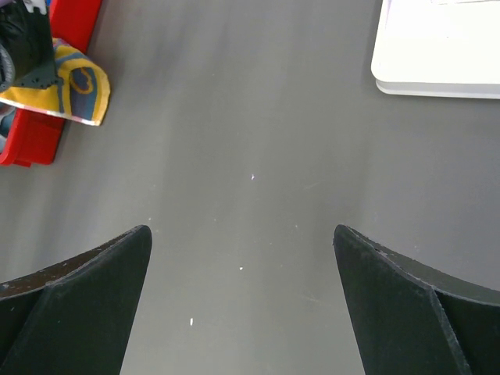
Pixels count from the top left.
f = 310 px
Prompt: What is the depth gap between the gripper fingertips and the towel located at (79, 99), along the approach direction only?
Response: 31.2 centimetres.

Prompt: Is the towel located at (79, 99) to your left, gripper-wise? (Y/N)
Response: Y.

